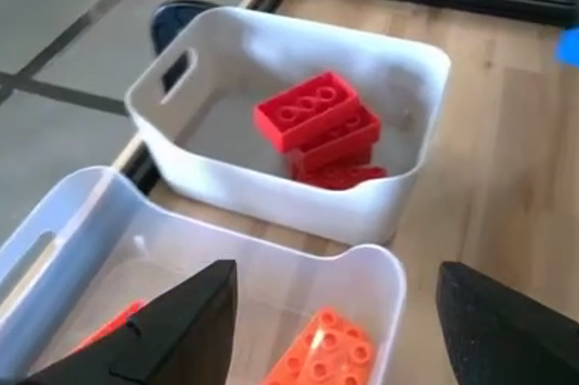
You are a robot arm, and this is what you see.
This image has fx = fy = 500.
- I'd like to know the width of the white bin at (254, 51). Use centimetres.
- Around 15.3 cm.
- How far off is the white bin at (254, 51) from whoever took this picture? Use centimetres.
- Around 41.1 cm.
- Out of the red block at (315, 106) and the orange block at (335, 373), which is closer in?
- The orange block.
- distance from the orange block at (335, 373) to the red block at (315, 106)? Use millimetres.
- Around 171 mm.
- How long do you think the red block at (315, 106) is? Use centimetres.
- Around 7.0 cm.
